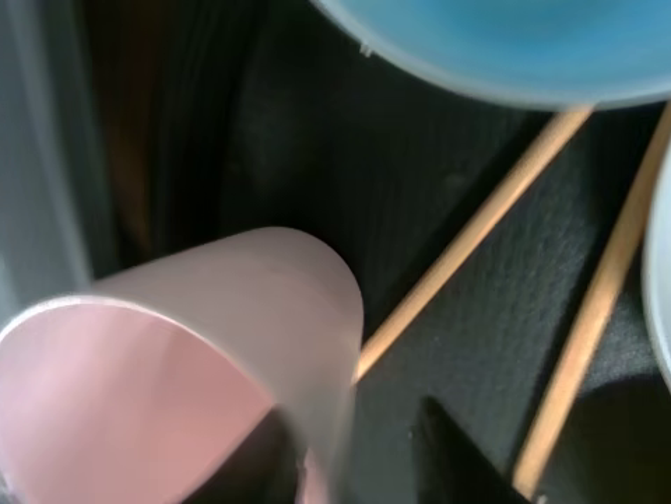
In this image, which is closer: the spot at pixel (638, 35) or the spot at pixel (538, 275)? the spot at pixel (638, 35)
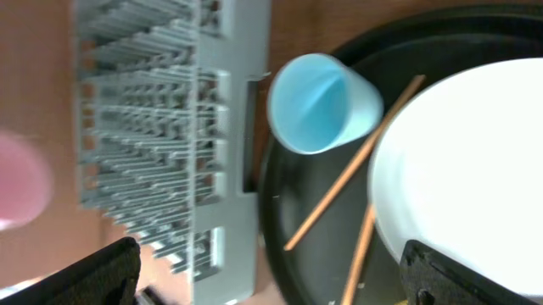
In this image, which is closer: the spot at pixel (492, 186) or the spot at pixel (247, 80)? the spot at pixel (492, 186)
